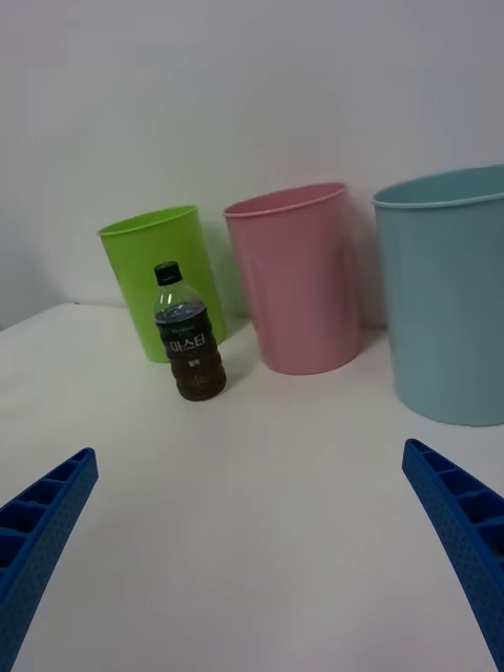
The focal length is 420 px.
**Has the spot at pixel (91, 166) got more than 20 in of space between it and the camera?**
yes

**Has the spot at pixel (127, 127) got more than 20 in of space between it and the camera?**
yes

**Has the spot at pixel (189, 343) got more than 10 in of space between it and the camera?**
yes

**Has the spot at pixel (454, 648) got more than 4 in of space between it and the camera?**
yes

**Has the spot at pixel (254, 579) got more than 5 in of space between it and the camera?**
yes

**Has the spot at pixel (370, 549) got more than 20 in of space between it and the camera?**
no

